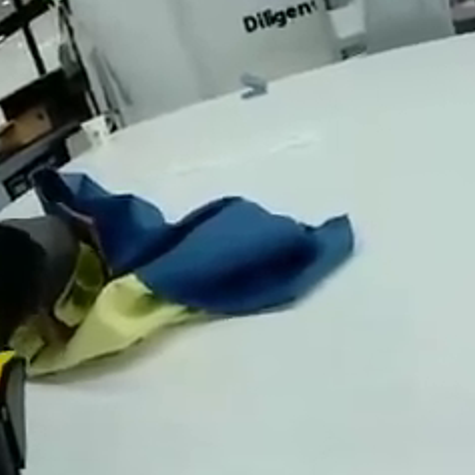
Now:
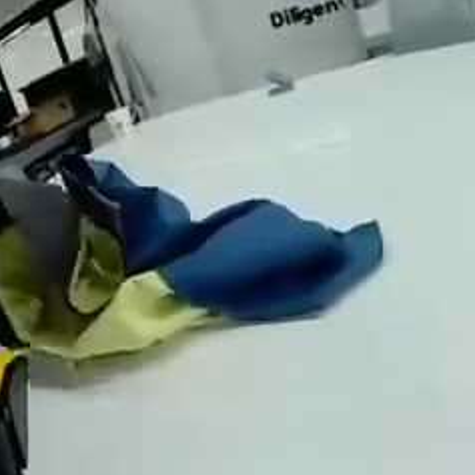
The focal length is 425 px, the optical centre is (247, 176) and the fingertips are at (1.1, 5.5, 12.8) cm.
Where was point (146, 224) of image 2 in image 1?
[123, 229]
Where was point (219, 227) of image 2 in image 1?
[193, 227]
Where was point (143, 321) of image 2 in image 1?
[124, 321]
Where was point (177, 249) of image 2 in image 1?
[154, 251]
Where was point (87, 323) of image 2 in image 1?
[71, 334]
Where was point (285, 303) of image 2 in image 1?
[260, 296]
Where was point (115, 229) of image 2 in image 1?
[92, 241]
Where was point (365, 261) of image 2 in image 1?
[336, 252]
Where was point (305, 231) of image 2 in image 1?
[276, 226]
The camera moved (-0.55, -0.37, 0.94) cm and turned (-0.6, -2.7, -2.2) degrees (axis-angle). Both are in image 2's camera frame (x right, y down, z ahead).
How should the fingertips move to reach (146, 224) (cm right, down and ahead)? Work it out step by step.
Same point in image 1: (123, 229)
Lens distortion: small
Corrected for the turn = (123, 229) rotated by (0.6, 2.7, 2.2) degrees = (143, 219)
Disparity in y = 219 - 224 = -5 px, too small to triangulate
Depth by eye ≈ 30.2 cm
Right of the camera ≈ -7.4 cm
Down from the camera ≈ 3.5 cm
From the fingertips = (right, down, depth) - fingertips = (-7.4, 3.5, 30.2) - (1.1, 5.5, 12.8) = (-8.5, -2.0, 17.4) cm
Between the fingers? no
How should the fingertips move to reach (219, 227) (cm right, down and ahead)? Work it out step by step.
Same point in image 1: (193, 227)
Lens distortion: small
Corrected for the turn = (193, 227) rotated by (0.6, 2.7, 2.2) degrees = (211, 221)
Disparity in x = 211 - 219 = -8 px, too small to triangulate
Depth by eye ≈ 30.2 cm
Right of the camera = (x - centre x) × depth / focal length = (219 - 247) × 30.2 / 425 = -2.0 cm
Down from the camera = (y - centre y) × depth / focal length = (227 - 176) × 30.2 / 425 = 3.6 cm
From the fingertips = (right, down, depth) - fingertips = (-2.0, 3.6, 30.2) - (1.1, 5.5, 12.8) = (-3.1, -1.9, 17.4) cm
Between the fingers? no
